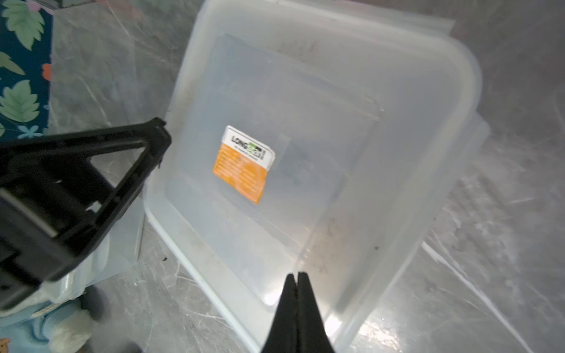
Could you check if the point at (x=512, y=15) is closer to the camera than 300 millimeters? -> Yes.
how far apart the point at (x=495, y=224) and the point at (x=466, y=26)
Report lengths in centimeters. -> It comes to 14.0 centimeters.
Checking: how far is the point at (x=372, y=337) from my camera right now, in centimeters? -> Maybe 17.6 centimeters.
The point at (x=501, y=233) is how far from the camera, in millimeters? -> The depth is 144 millimeters.
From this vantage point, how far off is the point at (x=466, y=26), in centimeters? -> It's 14.8 centimeters away.
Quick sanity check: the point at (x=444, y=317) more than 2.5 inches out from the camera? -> Yes.
